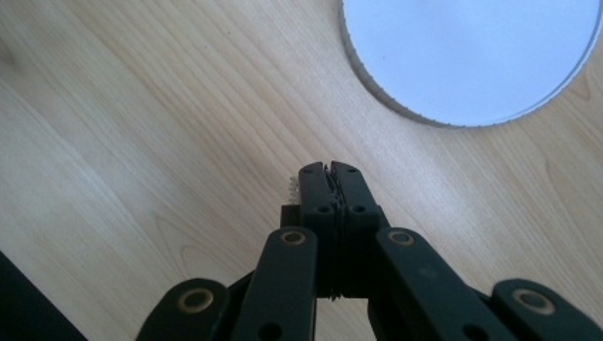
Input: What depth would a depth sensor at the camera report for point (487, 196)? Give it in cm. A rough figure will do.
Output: 22 cm.
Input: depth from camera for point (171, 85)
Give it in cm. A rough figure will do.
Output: 21 cm.
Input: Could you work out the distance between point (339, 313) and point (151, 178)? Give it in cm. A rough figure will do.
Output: 16 cm.
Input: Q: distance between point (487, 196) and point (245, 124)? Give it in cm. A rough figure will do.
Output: 18 cm.
